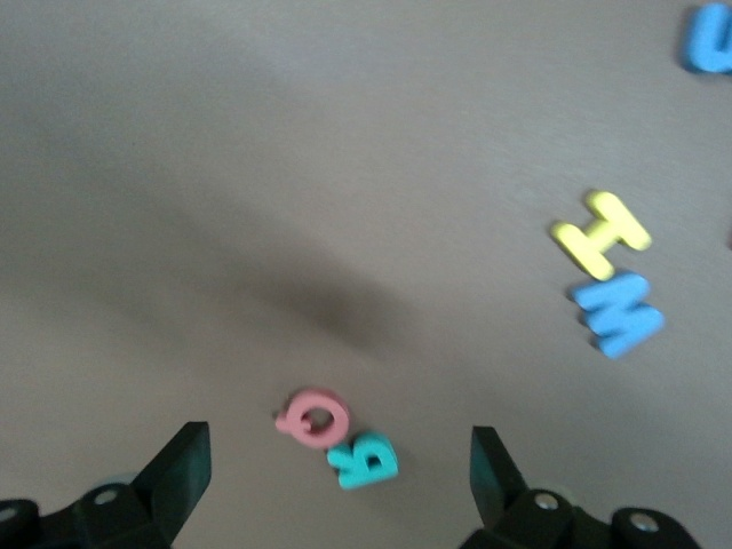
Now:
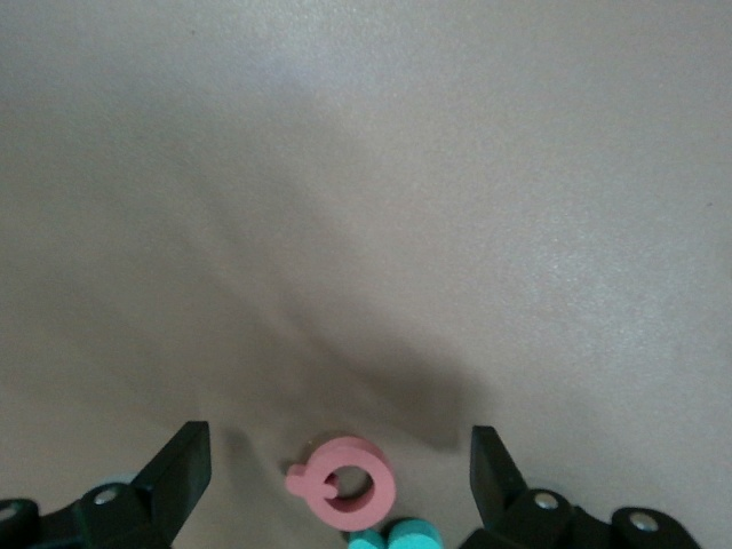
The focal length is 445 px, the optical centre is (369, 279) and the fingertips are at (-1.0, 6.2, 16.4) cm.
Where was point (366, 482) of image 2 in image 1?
[329, 415]
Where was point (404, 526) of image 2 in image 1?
[362, 438]
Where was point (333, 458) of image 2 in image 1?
[304, 404]
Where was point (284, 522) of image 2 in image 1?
[277, 447]
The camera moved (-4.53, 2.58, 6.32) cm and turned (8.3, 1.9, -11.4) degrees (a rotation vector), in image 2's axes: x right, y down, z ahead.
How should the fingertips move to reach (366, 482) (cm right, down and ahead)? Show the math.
In image 1: (329, 415)
Lens distortion: small
Corrected for the turn = (329, 415) rotated by (-8.3, -1.9, 11.4) degrees = (277, 477)
Parallax in x = 277 − 366 = -89 px
Pixels from centre = 277 − 369 = -92 px
Depth = (focal length × move right − pixels from centre × move ahead) ÷ parallax = (445 × (-4.53) − (-92) × 6.32) ÷ (-89) = (-2015.85 − (-581.44)) ÷ (-89) = -1434.41 ÷ (-89) = 16.1 cm
Right of the camera = (x − centre x) × depth ÷ focal length = (366 − 369) × 16.1 ÷ 445 = -0.1 cm
Down from the camera = (y − centre y) × depth ÷ focal length = (482 − 279) × 16.1 ÷ 445 = 7.3 cm
Offset = (right, down, depth) − fingertips = (-0.1, 7.3, 16.1) − (-1.0, 6.2, 16.4) = (0.9, 1.1, -0.3) cm
Would the fingertips close on that exact spot? maybe
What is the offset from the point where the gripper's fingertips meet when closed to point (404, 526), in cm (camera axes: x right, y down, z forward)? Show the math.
In image 1: (362, 438)
Lens distortion: small
Corrected for the turn = (362, 438) rotated by (-8.3, -1.9, 11.4) degrees = (306, 509)
Parallax in x = 306 − 404 = -98 px
Pixels from centre = 306 − 369 = -63 px
Depth = (focal length × move right − pixels from centre × move ahead) ÷ parallax = (445 × (-4.53) − (-63) × 6.32) ÷ (-98) = (-2015.85 − (-398.16)) ÷ (-98) = -1617.69 ÷ (-98) = 16.5 cm
Right of the camera = (x − centre x) × depth ÷ focal length = (404 − 369) × 16.5 ÷ 445 = 1.3 cm
Down from the camera = (y − centre y) × depth ÷ focal length = (526 − 279) × 16.5 ÷ 445 = 9.2 cm
Offset = (right, down, depth) − fingertips = (1.3, 9.2, 16.5) − (-1.0, 6.2, 16.4) = (2.3, 3.0, 0.1) cm
Would the fingertips close on that exact spot? no
